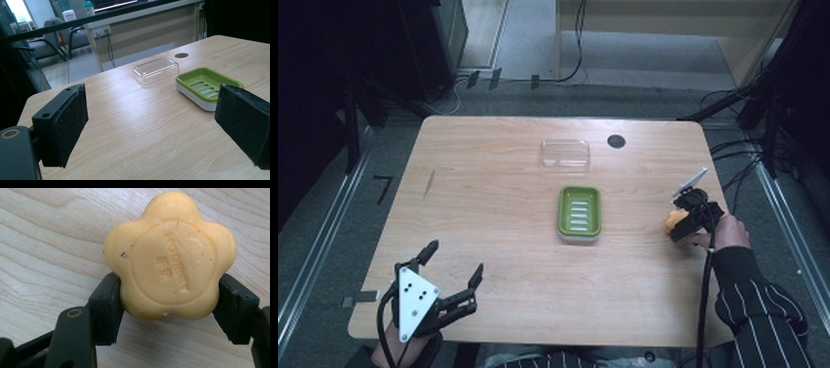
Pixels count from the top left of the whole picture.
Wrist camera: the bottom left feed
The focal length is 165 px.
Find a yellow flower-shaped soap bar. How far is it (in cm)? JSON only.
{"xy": [169, 258], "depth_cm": 6.5}
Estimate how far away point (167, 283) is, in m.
0.07
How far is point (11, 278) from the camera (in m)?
0.11
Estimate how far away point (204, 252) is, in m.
0.07
